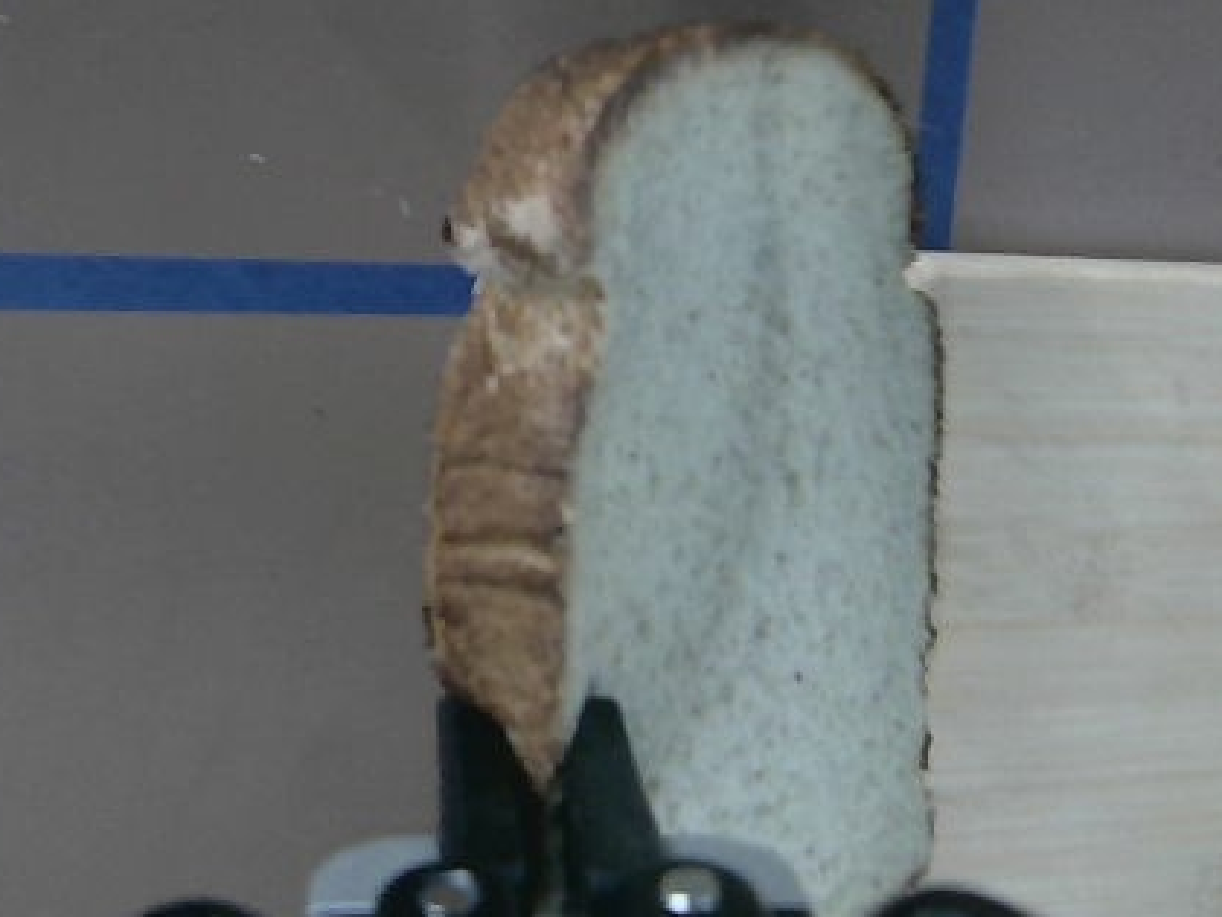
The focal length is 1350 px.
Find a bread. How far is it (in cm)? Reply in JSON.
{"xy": [691, 417], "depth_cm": 14.6}
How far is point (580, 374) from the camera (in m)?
0.132
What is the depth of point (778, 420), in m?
0.157
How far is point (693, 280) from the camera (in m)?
0.146
